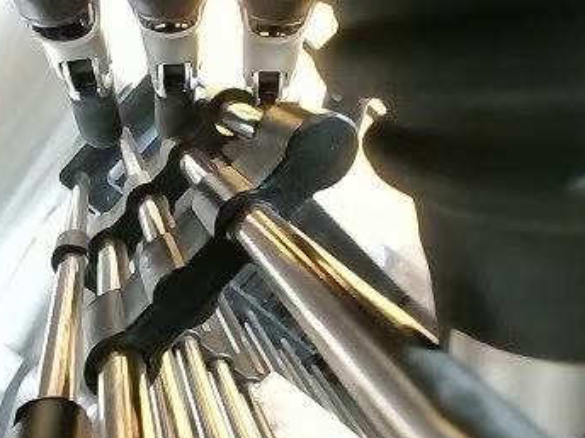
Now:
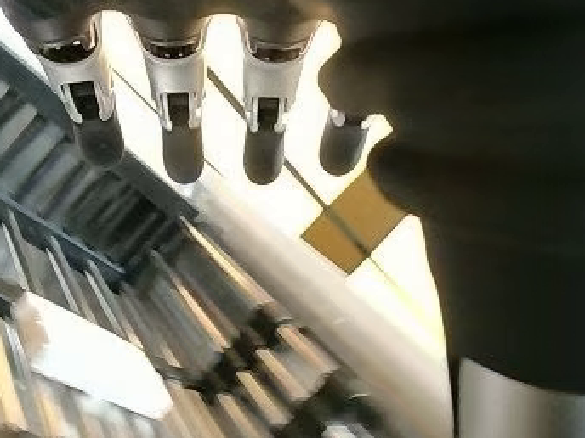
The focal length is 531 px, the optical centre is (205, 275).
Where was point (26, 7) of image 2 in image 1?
on the gripper
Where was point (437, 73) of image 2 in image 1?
on the gripper
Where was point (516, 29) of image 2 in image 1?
on the gripper
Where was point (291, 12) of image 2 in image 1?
on the gripper
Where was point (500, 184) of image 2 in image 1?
on the gripper
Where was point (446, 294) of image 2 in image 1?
on the gripper
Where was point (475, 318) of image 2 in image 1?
on the gripper
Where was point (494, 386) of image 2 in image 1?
on the gripper
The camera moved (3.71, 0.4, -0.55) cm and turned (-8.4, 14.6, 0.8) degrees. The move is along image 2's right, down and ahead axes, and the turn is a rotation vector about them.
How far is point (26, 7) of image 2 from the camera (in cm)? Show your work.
Match in image 1: it moves with the camera, so can't triangulate
Depth by eye ≈ 8.6 cm
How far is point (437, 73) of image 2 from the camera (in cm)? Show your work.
Match in image 1: it moves with the camera, so can't triangulate
Depth by eye ≈ 4.8 cm
